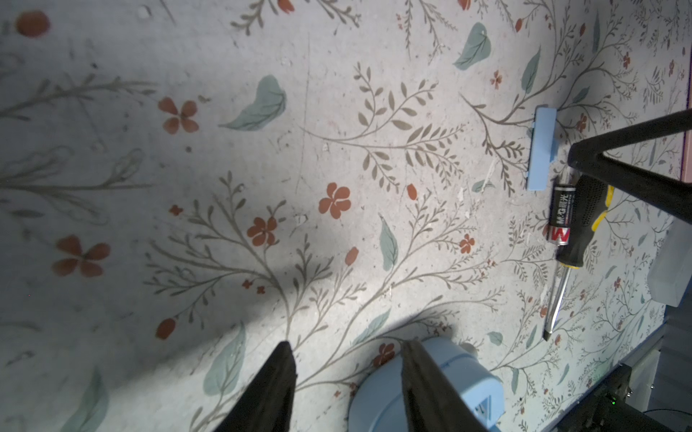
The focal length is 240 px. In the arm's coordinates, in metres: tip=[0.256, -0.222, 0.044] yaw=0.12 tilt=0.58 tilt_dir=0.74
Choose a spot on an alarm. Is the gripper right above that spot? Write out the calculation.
Alarm: at (460, 373)
Where the gripper would land: (318, 316)
Offset right in the picture ≈ 0.070 m
Offset up in the picture ≈ -0.035 m
Picture right, in the arm's axes = (cos(yaw), sin(yaw)) = (cos(0.12), sin(0.12)) = (0.993, 0.120)
Picture up, in the arm's axes = (-sin(yaw), cos(yaw)) = (-0.120, 0.993)
Move = offset right * picture right + offset up * picture up = 0.070 * (0.993, 0.120) + (-0.035) * (-0.120, 0.993) = (0.074, -0.026) m
Target = tip + move = (0.256, -0.222) + (0.074, -0.026) = (0.330, -0.248) m
Distance to move = sqrt(0.074^2 + (-0.026)^2) = 0.078 m
Lined up (within 0.02 m)? 0.078 >= 0.02, so no
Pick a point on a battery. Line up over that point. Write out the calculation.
Battery: at (560, 214)
Where the gripper would land: (318, 316)
Offset right in the picture ≈ 0.208 m
Offset up in the picture ≈ 0.034 m
Picture right, in the arm's axes = (cos(yaw), sin(yaw)) = (cos(0.12), sin(0.12)) = (0.993, 0.120)
Picture up, in the arm's axes = (-sin(yaw), cos(yaw)) = (-0.120, 0.993)
Move = offset right * picture right + offset up * picture up = 0.208 * (0.993, 0.120) + 0.034 * (-0.120, 0.993) = (0.202, 0.059) m
Target = tip + move = (0.256, -0.222) + (0.202, 0.059) = (0.458, -0.163) m
Distance to move = sqrt(0.202^2 + 0.059^2) = 0.210 m
Lined up already (within 0.02 m)? 0.210 >= 0.02, so no
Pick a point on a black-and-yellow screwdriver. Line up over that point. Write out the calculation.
Black-and-yellow screwdriver: at (576, 231)
Where the gripper would land: (318, 316)
Offset right in the picture ≈ 0.229 m
Offset up in the picture ≈ 0.020 m
Picture right, in the arm's axes = (cos(yaw), sin(yaw)) = (cos(0.12), sin(0.12)) = (0.993, 0.120)
Picture up, in the arm's axes = (-sin(yaw), cos(yaw)) = (-0.120, 0.993)
Move = offset right * picture right + offset up * picture up = 0.229 * (0.993, 0.120) + 0.020 * (-0.120, 0.993) = (0.225, 0.047) m
Target = tip + move = (0.256, -0.222) + (0.225, 0.047) = (0.481, -0.175) m
Distance to move = sqrt(0.225^2 + 0.047^2) = 0.230 m
Lined up already (within 0.02 m)? 0.230 >= 0.02, so no
